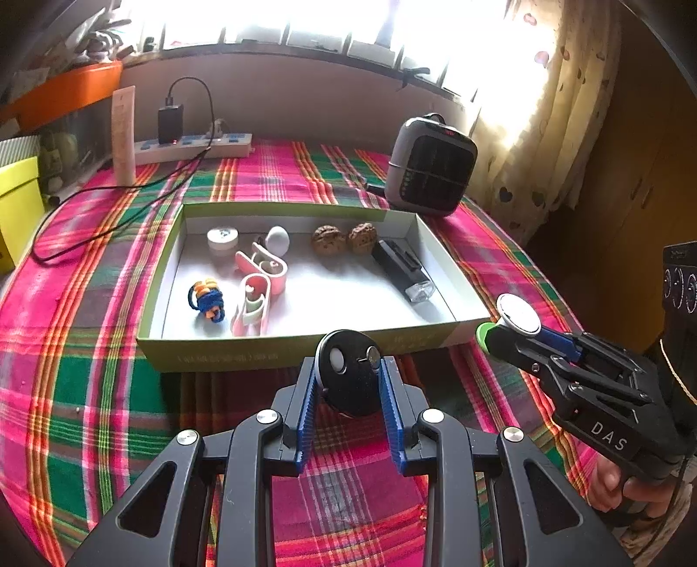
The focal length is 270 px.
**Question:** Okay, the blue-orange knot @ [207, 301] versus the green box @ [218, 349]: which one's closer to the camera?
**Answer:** The green box.

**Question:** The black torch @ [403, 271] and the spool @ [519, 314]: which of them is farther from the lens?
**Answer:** The black torch.

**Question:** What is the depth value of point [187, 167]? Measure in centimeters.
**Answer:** 32.1 centimeters.

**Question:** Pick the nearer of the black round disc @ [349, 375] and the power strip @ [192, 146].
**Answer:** The black round disc.

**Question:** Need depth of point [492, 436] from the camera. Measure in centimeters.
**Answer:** 6.9 centimeters.

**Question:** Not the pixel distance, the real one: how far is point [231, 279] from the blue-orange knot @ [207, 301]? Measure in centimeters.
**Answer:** 4.2 centimeters.

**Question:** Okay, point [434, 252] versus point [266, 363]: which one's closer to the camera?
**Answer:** Point [266, 363].

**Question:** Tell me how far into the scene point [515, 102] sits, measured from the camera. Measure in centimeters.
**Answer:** 51.3 centimeters.

